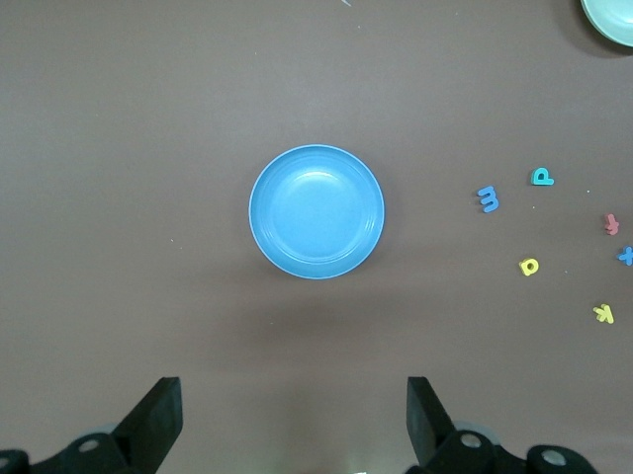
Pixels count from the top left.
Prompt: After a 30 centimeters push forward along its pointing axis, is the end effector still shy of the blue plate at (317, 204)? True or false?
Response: true

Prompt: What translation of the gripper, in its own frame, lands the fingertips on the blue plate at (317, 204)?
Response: right 0.7 centimeters, up 8.0 centimeters, forward 42.0 centimeters

